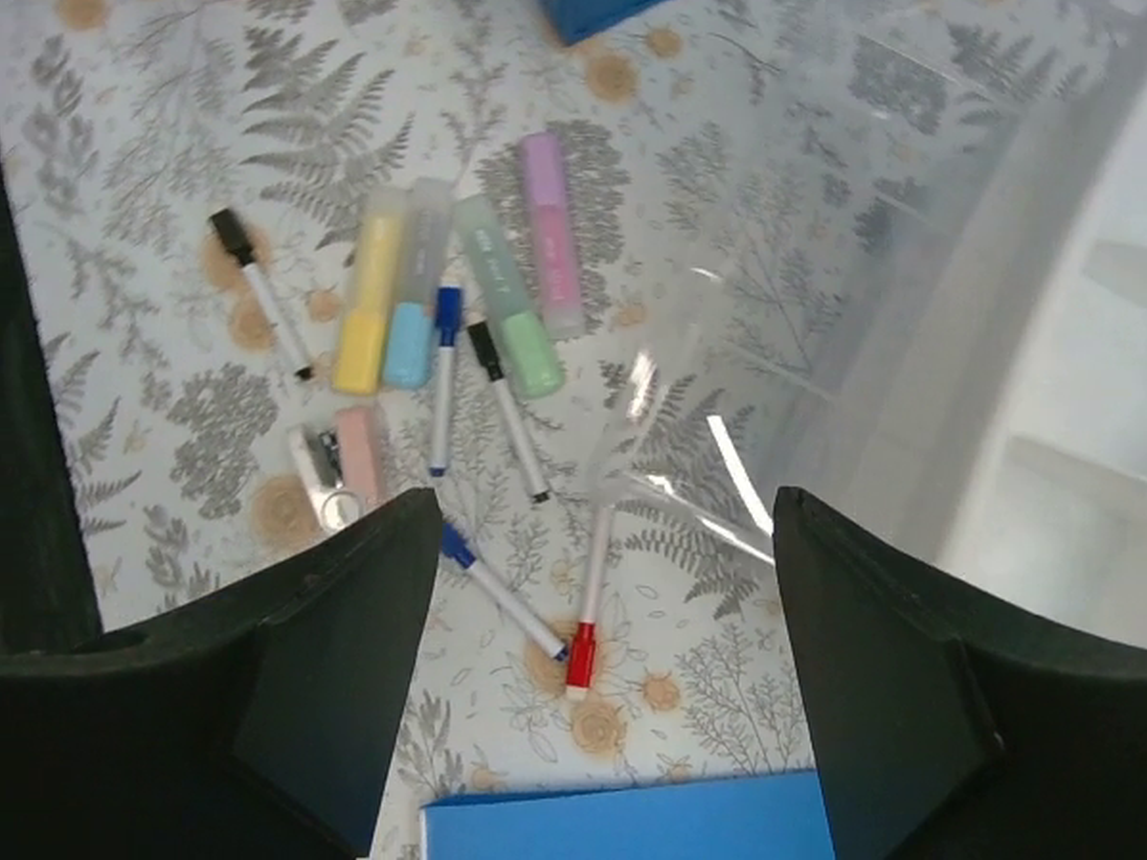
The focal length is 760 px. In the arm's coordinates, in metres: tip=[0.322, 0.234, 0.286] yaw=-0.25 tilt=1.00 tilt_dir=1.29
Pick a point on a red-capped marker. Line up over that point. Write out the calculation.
Red-capped marker: pixel (583, 648)
Spot straight below the gripper: (588, 504)
Offset right in the picture ≈ -0.003 m
Offset up in the picture ≈ -0.076 m
Picture right, in the arm's axes = (cos(yaw), sin(yaw)) = (cos(-0.25), sin(-0.25)) = (0.969, -0.247)
Picture up, in the arm's axes = (-sin(yaw), cos(yaw)) = (0.247, 0.969)
Move = offset right * picture right + offset up * picture up = -0.003 * (0.969, -0.247) + (-0.076) * (0.247, 0.969) = (-0.022, -0.073) m
New position = tip + move = (0.322, 0.234) + (-0.022, -0.073) = (0.300, 0.161) m
Length of the move = sqrt((-0.022)^2 + (-0.073)^2) = 0.076 m
Already lined up (within 0.02 m)? 0.076 >= 0.02, so no
